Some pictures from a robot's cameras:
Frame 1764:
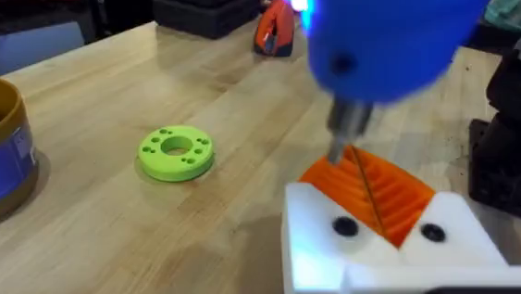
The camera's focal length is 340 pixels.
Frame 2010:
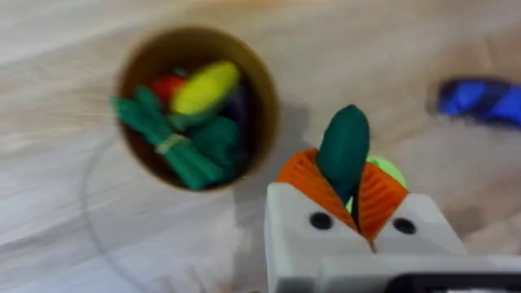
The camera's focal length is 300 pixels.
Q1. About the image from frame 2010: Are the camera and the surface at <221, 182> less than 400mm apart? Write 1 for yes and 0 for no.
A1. 1

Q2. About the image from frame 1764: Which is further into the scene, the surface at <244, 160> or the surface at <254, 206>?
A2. surface at <244, 160>

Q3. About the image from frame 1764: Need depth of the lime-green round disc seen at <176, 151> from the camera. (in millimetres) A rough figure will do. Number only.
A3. 432

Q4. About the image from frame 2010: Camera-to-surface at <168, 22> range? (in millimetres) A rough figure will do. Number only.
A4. 346

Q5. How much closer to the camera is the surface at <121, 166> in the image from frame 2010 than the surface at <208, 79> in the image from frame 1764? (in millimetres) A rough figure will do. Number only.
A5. 257

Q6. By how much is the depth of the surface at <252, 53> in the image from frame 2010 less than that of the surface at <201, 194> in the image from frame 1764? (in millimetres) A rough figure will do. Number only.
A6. 124

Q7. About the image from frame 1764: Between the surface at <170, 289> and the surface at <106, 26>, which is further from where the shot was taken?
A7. surface at <106, 26>

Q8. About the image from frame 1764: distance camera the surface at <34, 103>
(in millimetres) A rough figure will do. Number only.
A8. 497

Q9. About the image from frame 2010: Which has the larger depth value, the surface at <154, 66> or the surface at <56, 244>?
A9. surface at <56, 244>

